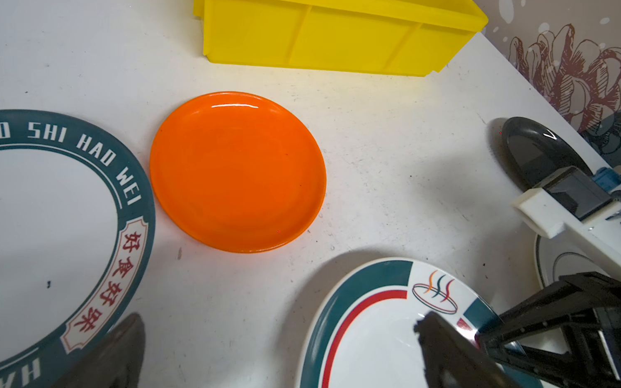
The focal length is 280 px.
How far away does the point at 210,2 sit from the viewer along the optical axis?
9.16 inches

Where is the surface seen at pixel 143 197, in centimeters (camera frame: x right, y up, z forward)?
(-12.3, -0.3, 19.4)

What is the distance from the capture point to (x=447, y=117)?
1.356ft

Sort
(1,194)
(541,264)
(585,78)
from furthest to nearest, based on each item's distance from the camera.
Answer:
(585,78), (541,264), (1,194)

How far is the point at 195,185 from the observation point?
0.726 ft

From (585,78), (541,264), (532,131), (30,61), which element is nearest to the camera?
(30,61)

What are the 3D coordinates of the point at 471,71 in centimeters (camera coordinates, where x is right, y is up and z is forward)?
(27.9, 20.4, 50.7)

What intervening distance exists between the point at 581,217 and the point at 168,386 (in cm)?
29.3

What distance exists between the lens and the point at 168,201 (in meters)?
0.200

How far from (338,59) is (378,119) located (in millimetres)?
89

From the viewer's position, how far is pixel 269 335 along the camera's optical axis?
0.204 m

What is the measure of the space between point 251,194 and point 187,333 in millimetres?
105

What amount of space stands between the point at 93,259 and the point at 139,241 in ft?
0.103

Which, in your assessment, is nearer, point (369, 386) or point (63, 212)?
point (63, 212)

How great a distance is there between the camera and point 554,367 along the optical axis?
235 millimetres

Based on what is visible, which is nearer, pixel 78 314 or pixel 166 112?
pixel 78 314

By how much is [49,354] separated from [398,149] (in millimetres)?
342

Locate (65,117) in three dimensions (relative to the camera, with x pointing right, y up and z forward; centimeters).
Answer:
(-18.9, 5.5, 19.1)

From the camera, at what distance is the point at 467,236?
321 mm

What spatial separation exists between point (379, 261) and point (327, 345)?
7.4 centimetres

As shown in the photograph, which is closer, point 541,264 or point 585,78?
point 541,264

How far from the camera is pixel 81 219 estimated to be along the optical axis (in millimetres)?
182

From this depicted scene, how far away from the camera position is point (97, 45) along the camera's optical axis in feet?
0.814
